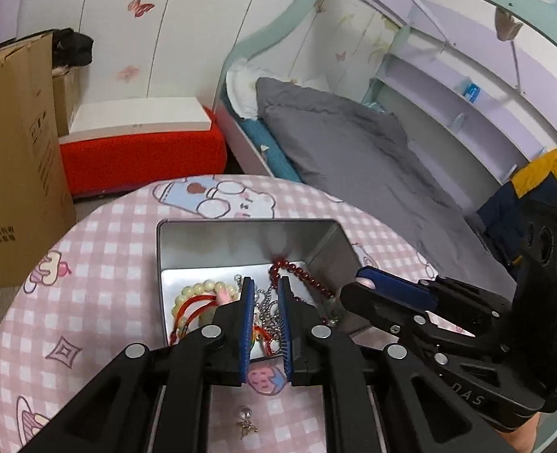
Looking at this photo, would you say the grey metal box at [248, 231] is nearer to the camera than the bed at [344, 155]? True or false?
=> True
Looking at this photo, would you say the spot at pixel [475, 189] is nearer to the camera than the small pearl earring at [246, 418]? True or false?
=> False
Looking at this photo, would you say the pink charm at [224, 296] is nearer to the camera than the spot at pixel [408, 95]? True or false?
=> True
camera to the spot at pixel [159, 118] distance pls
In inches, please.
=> 34.9 inches
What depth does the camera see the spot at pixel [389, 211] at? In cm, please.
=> 78.8 centimeters
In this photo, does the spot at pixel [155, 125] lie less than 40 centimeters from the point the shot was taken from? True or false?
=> False
